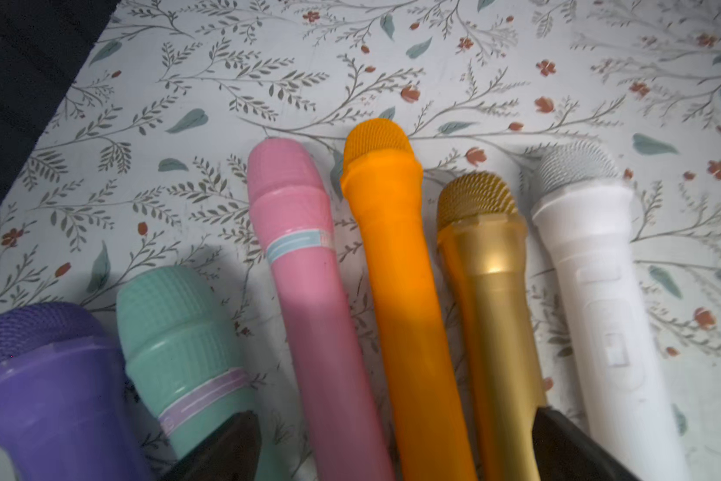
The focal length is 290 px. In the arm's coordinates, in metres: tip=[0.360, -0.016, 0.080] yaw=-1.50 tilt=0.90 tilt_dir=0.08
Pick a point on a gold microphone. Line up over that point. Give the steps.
Gold microphone: at (481, 225)
Spot straight below the gripper: (394, 419)
Offset right in the picture ≈ 0.044 m
Offset up in the picture ≈ 0.080 m
Picture right, in the arm's axes = (cos(yaw), sin(yaw)) = (cos(-1.50), sin(-1.50)) = (0.071, -0.997)
Picture up, in the arm's axes = (-sin(yaw), cos(yaw)) = (0.997, 0.071)
Move = offset right × picture right + offset up × picture up = 0.044 × (0.071, -0.997) + 0.080 × (0.997, 0.071) = (0.083, -0.038) m
Goal = tip + move = (0.360, -0.016) + (0.083, -0.038) = (0.443, -0.054) m
Distance to move = √(0.083² + (-0.038)²) = 0.091 m
Lined up to begin with (within 0.02 m)? 0.091 ≥ 0.02, so no
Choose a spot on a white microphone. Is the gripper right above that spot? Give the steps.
White microphone: at (582, 194)
Spot straight below the gripper: (394, 419)
Offset right in the picture ≈ 0.099 m
Offset up in the picture ≈ 0.099 m
Picture right, in the arm's axes = (cos(yaw), sin(yaw)) = (cos(-1.50), sin(-1.50)) = (0.071, -0.997)
Picture up, in the arm's axes = (-sin(yaw), cos(yaw)) = (0.997, 0.071)
Move = offset right × picture right + offset up × picture up = 0.099 × (0.071, -0.997) + 0.099 × (0.997, 0.071) = (0.106, -0.092) m
Goal = tip + move = (0.360, -0.016) + (0.106, -0.092) = (0.466, -0.108) m
Distance to move = √(0.106² + (-0.092)²) = 0.140 m
Lined up (within 0.02 m)? 0.140 ≥ 0.02, so no
